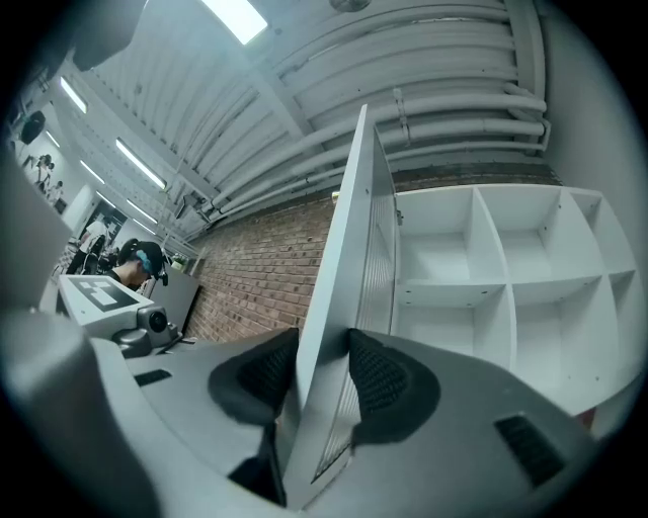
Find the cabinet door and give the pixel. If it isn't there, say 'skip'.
[344, 243]
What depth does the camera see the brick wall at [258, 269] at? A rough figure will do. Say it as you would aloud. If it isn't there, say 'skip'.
One hundred thirteen centimetres
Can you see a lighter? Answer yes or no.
No
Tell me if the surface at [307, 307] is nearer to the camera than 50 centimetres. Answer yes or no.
No
